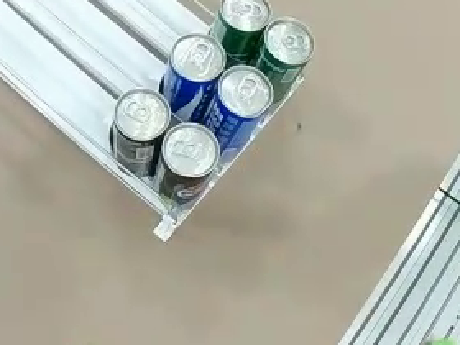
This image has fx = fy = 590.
[INFO] the black can at column 188, row 150 depth from viewpoint (centimeters): 52.2
[INFO] the blue can at column 191, row 73 depth (from camera) (centimeters): 52.6
[INFO] the black can at column 188, row 150 aperture needed (centimeters): 4.8
[INFO] the blue can at column 191, row 73 physical width (centimeters): 4.7
[INFO] viewer distance to the green can at column 286, row 51 (centimeters): 55.8
